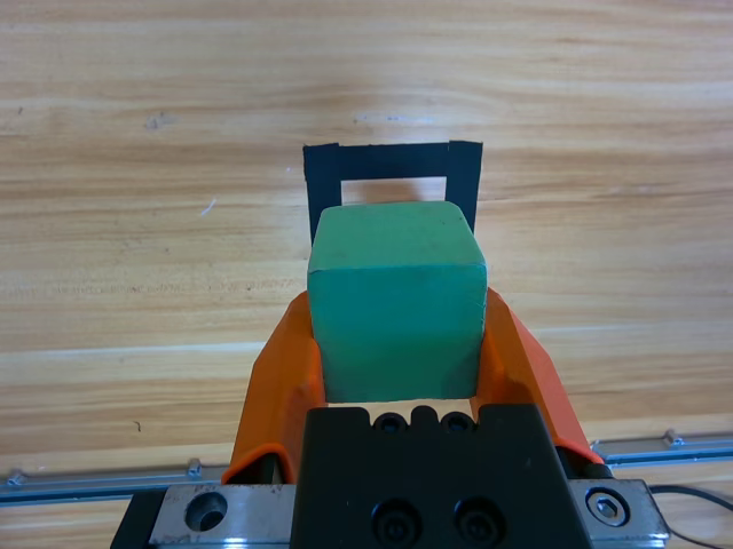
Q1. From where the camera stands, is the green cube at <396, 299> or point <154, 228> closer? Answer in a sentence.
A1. From the camera's viewpoint, the closer of the green cube at <396, 299> and point <154, 228> is the green cube at <396, 299>.

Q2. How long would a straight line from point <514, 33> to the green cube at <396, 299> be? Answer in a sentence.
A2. Between point <514, 33> and the green cube at <396, 299>, the distance is 19.7 cm.

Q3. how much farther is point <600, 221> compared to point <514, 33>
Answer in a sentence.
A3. The camera's distance to point <600, 221> is greater than its distance to point <514, 33> by 5.0 cm.

